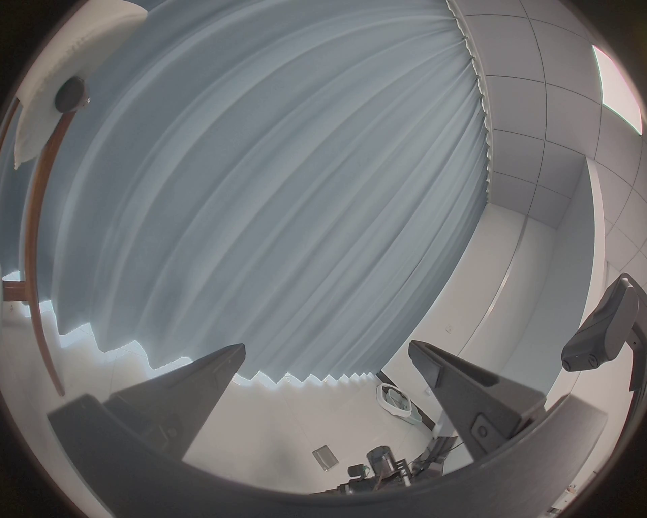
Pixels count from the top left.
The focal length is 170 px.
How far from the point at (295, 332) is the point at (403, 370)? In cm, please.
165.2

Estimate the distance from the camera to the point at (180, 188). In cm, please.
32.1

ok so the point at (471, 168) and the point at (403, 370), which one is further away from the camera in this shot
point at (403, 370)

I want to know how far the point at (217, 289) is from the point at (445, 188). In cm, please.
134.3

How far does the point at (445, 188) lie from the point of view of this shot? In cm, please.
94.9

